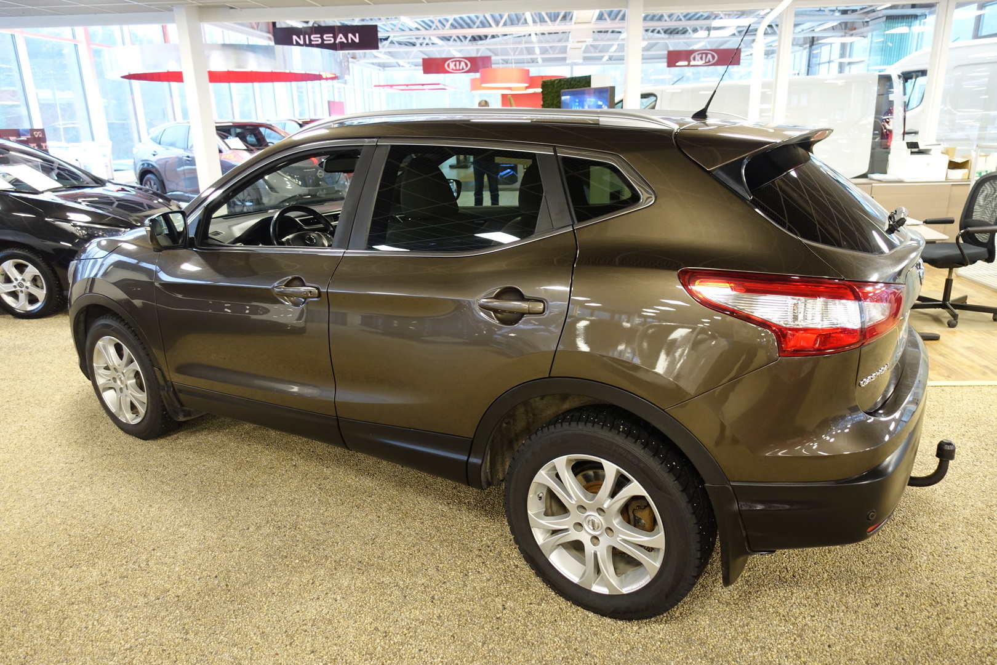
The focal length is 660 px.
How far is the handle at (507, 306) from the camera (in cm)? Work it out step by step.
Endpoints: (478, 305), (544, 307)
True size: about 20.5 cm
Size in the image = sqrt((544 - 478)^2 + (307 - 305)^2) = 66 px
Depth = focal length * true size / size in the image = 660 * 20.5 / 66 = 205.0 cm
